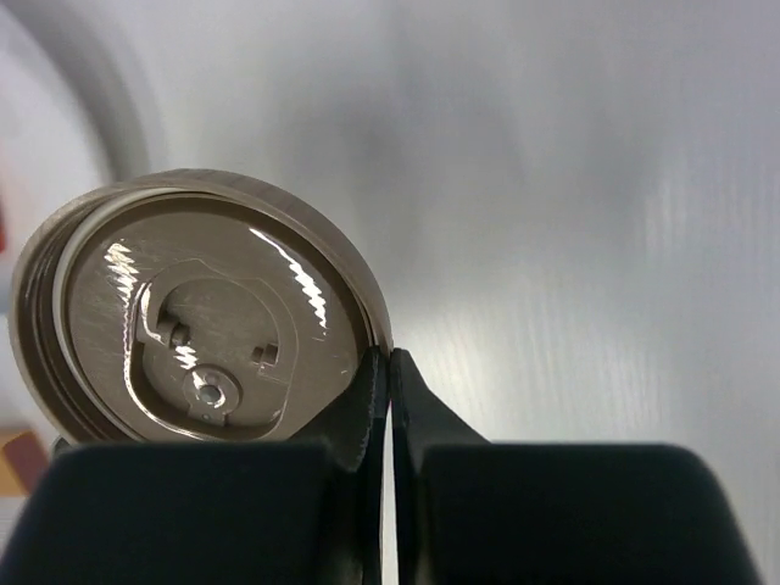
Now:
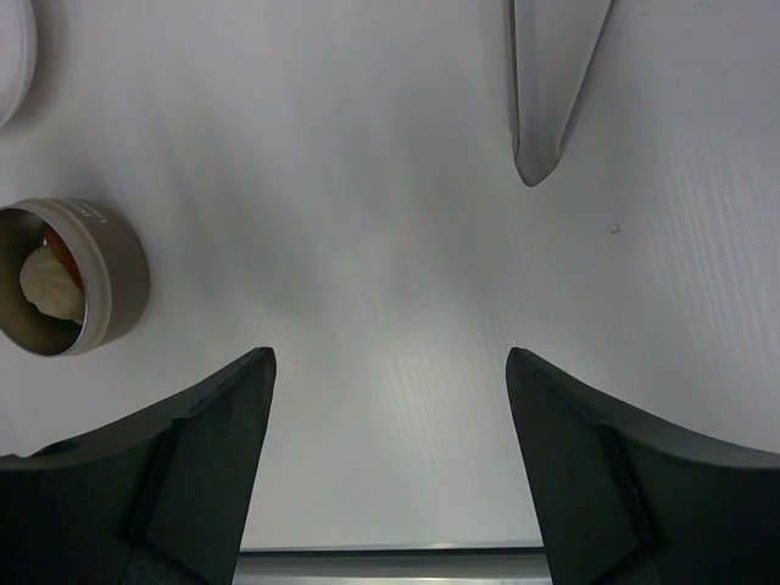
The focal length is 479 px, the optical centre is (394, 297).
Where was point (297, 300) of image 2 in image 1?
hidden
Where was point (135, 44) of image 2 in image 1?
hidden
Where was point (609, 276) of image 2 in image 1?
out of view
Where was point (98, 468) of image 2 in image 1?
on the gripper
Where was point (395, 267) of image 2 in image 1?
hidden
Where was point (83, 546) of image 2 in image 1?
on the gripper
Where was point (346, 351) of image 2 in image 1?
out of view
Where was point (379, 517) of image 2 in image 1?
out of view
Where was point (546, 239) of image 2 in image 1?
out of view
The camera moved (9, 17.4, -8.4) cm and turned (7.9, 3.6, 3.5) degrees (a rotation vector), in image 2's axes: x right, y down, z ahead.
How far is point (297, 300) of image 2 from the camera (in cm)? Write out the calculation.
In image 1: hidden, so can't triangulate
Estimated depth ≈ 32.6 cm
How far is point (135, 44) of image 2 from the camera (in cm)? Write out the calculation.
In image 1: hidden, so can't triangulate
Estimated depth ≈ 32.2 cm
